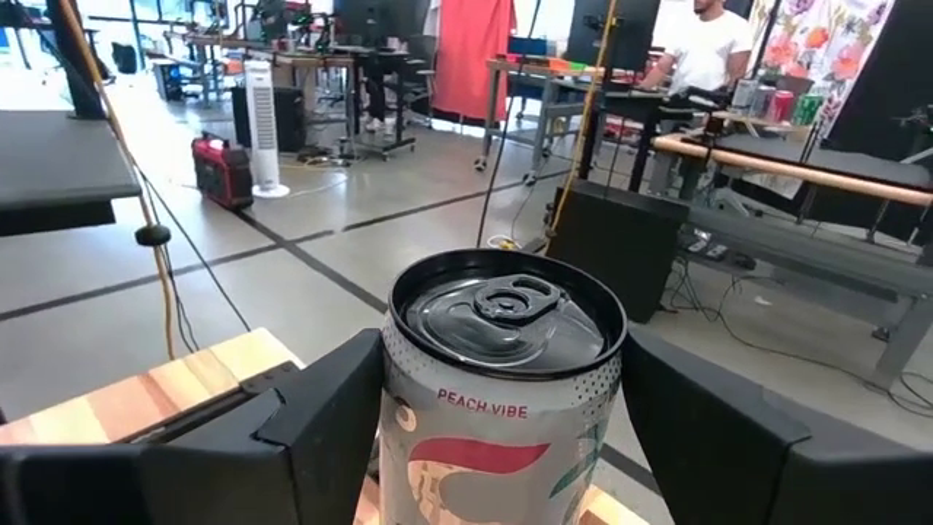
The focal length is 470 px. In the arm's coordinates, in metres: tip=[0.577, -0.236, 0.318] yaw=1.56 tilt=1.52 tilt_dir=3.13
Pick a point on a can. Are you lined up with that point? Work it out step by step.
Can: pixel (506, 325)
Where the gripper would land, going straight down: (507, 345)
Gap right in the image ≈ -0.001 m
Gap up in the image ≈ -0.001 m
Image right, in the arm's axes = (cos(yaw), sin(yaw)) = (cos(1.56), sin(1.56)) = (0.011, 1.000)
Image up, in the arm's axes = (-sin(yaw), cos(yaw)) = (-1.000, 0.011)
Move = gap right * image right + gap up * image up = -0.001 * (0.011, 1.000) + (-0.001) * (-1.000, 0.011) = (0.001, -0.001) m
New position = tip + move = (0.577, -0.236) + (0.001, -0.001) = (0.578, -0.237) m
Distance to move = sqrt(0.001^2 + (-0.001)^2) = 0.001 m
Lined up (within 0.02 m)? 0.001 < 0.02, so yes
